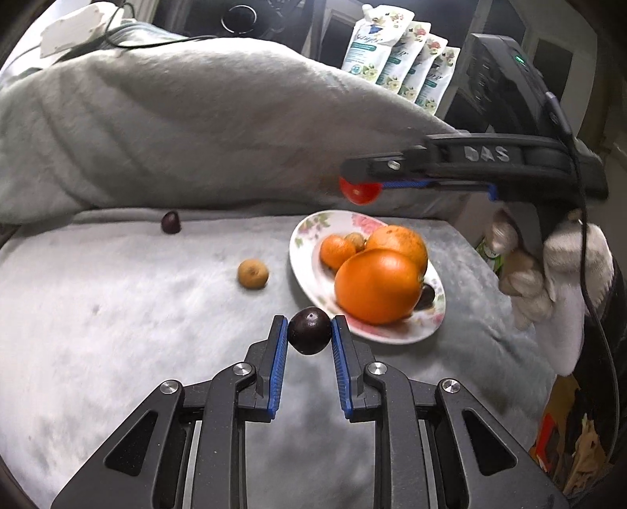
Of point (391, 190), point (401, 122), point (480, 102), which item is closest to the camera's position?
point (480, 102)

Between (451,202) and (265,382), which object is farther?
(451,202)

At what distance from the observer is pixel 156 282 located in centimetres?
18.1

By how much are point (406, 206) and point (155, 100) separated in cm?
40.0

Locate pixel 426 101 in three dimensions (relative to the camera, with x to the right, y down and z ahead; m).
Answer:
(0.275, -0.372, 0.457)

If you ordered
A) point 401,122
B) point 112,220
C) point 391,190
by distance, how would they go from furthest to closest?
point 391,190 → point 401,122 → point 112,220

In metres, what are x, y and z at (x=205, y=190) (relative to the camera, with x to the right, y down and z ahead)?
(-0.118, -0.070, 0.242)

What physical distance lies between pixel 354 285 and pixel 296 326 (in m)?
0.08

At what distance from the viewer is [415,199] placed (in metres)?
0.40

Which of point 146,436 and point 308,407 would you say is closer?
point 146,436

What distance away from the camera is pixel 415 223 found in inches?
16.58

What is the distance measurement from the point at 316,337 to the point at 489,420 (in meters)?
0.09

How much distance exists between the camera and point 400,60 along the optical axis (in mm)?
367

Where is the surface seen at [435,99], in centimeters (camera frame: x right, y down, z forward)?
(29.4, -37.5, 44.6)

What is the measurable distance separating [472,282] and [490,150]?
0.32 metres

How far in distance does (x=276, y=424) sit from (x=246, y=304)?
0.10 m

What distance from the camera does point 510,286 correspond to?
0.402 ft

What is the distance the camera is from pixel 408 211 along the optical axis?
0.41 m

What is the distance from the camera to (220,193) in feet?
0.83

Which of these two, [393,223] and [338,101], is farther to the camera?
[393,223]

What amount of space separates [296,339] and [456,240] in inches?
17.08

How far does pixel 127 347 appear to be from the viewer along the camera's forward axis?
0.13 m

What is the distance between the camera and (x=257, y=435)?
123 mm
